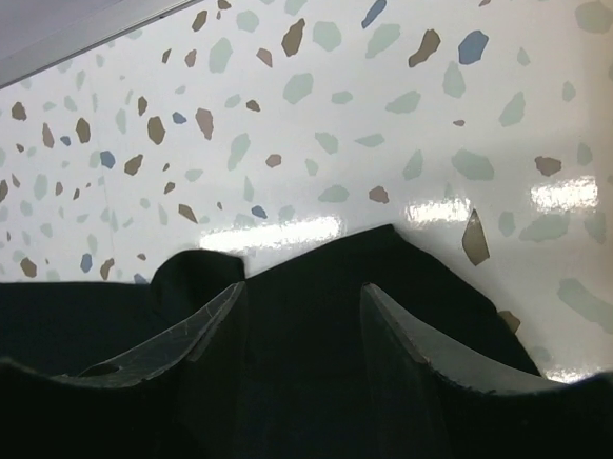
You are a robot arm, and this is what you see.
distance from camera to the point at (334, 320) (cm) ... 22
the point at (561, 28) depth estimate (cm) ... 18
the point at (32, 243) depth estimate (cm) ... 34
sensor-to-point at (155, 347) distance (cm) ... 9
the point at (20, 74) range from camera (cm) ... 33
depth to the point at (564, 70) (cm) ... 18
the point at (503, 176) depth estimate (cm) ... 19
